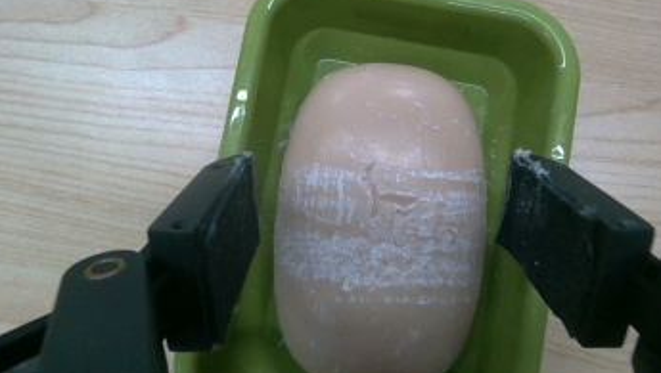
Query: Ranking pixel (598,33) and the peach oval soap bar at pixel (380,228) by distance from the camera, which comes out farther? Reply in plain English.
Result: Pixel (598,33) is the more distant one.
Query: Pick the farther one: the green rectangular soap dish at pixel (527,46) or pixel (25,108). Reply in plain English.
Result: Pixel (25,108) lies farther out.
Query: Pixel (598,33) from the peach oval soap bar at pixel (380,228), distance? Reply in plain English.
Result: Straight line: 117 mm.
